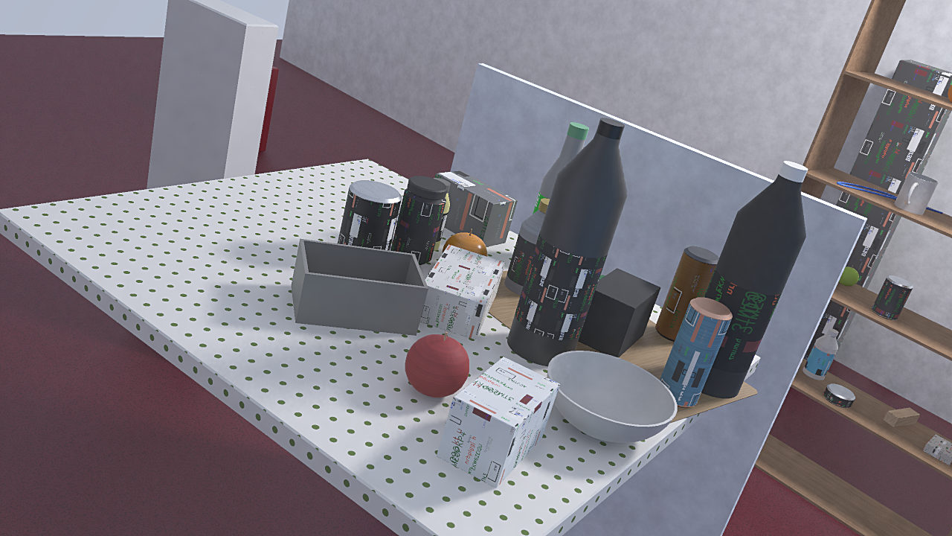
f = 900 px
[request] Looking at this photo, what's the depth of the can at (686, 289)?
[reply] 4.1 feet
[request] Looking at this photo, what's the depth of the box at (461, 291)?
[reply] 3.8 feet
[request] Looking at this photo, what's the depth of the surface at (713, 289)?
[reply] 3.8 feet
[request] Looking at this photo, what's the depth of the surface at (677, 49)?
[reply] 13.5 feet
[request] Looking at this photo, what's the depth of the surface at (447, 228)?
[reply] 4.8 feet
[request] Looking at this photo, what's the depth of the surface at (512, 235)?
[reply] 5.0 feet
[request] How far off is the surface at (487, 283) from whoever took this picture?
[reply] 3.9 feet
